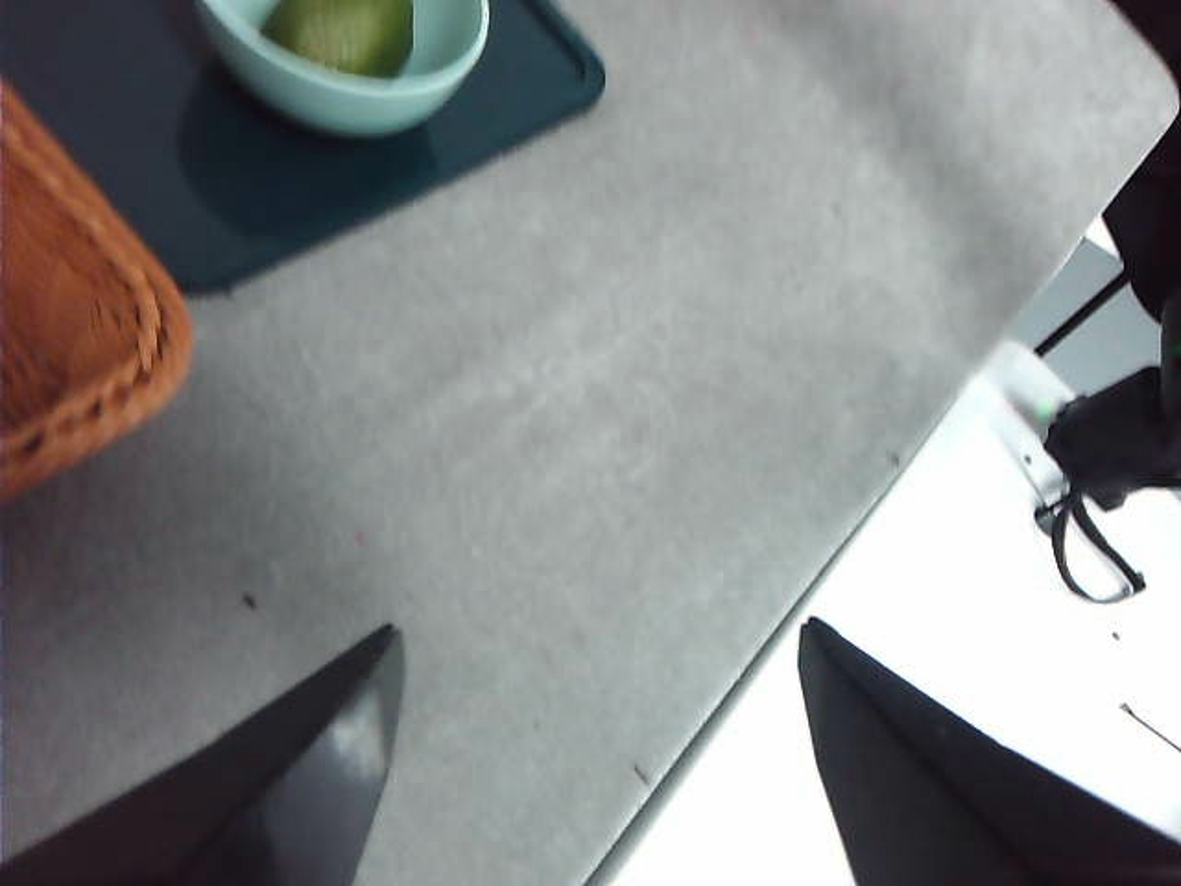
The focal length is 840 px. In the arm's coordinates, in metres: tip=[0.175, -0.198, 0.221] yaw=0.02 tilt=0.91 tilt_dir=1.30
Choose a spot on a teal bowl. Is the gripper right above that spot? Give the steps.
Teal bowl: pixel (334, 102)
Spot straight below the gripper: (399, 796)
Offset right in the picture ≈ -0.065 m
Offset up in the picture ≈ 0.253 m
Picture right, in the arm's axes = (cos(yaw), sin(yaw)) = (cos(0.02), sin(0.02)) = (1.000, 0.020)
Picture up, in the arm's axes = (-sin(yaw), cos(yaw)) = (-0.020, 1.000)
Move = offset right · picture right + offset up · picture up = -0.065 · (1.000, 0.020) + 0.253 · (-0.020, 1.000) = (-0.070, 0.252) m
Target = tip + move = (0.175, -0.198) + (-0.070, 0.252) = (0.105, 0.054) m
Length of the move = √((-0.070)² + 0.252²) = 0.262 m
Lined up (within 0.02 m)? 0.262 ≥ 0.02, so no
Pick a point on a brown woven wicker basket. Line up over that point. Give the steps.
Brown woven wicker basket: pixel (96, 336)
Spot straight below the gripper: (399, 796)
Offset right in the picture ≈ -0.118 m
Offset up in the picture ≈ 0.126 m
Picture right, in the arm's axes = (cos(yaw), sin(yaw)) = (cos(0.02), sin(0.02)) = (1.000, 0.020)
Picture up, in the arm's axes = (-sin(yaw), cos(yaw)) = (-0.020, 1.000)
Move = offset right · picture right + offset up · picture up = -0.118 · (1.000, 0.020) + 0.126 · (-0.020, 1.000) = (-0.121, 0.124) m
Target = tip + move = (0.175, -0.198) + (-0.121, 0.124) = (0.054, -0.074) m
Length of the move = √((-0.121)² + 0.124²) = 0.173 m
Already lined up (within 0.02 m)? 0.173 ≥ 0.02, so no
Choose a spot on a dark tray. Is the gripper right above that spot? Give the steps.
Dark tray: pixel (231, 189)
Spot straight below the gripper: (399, 796)
Offset right in the picture ≈ -0.099 m
Offset up in the picture ≈ 0.228 m
Picture right, in the arm's axes = (cos(yaw), sin(yaw)) = (cos(0.02), sin(0.02)) = (1.000, 0.020)
Picture up, in the arm's axes = (-sin(yaw), cos(yaw)) = (-0.020, 1.000)
Move = offset right · picture right + offset up · picture up = -0.099 · (1.000, 0.020) + 0.228 · (-0.020, 1.000) = (-0.104, 0.226) m
Target = tip + move = (0.175, -0.198) + (-0.104, 0.226) = (0.071, 0.028) m
Length of the move = √((-0.104)² + 0.226²) = 0.249 m
Lined up (within 0.02 m)? 0.249 ≥ 0.02, so no
